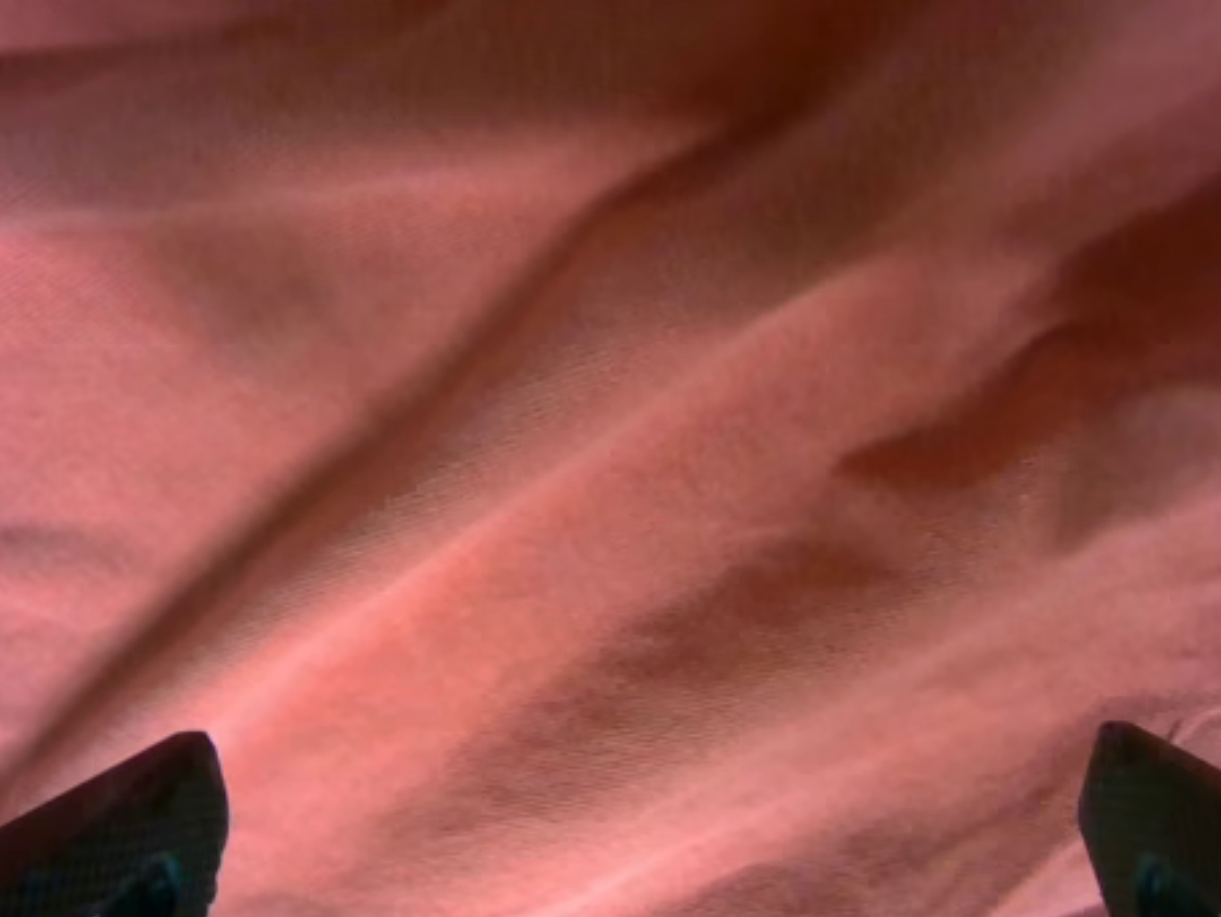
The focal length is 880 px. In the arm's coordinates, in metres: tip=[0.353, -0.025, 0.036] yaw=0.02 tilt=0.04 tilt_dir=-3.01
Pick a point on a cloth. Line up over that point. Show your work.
Cloth: at (633, 418)
Where the gripper would land: (660, 574)
Gap right in the image ≈ -0.004 m
Gap up in the image ≈ 0.026 m
Image right, in the arm's axes = (cos(yaw), sin(yaw)) = (cos(0.02), sin(0.02)) = (1.000, 0.020)
Image up, in the arm's axes = (-sin(yaw), cos(yaw)) = (-0.020, 1.000)
Move = gap right * image right + gap up * image up = -0.004 * (1.000, 0.020) + 0.026 * (-0.020, 1.000) = (-0.005, 0.026) m
Target = tip + move = (0.353, -0.025) + (-0.005, 0.026) = (0.348, 0.001) m
Length of the move = sqrt((-0.005)^2 + 0.026^2) = 0.026 m
Lined up before the move (within 0.02 m)? 0.026 >= 0.02, so no
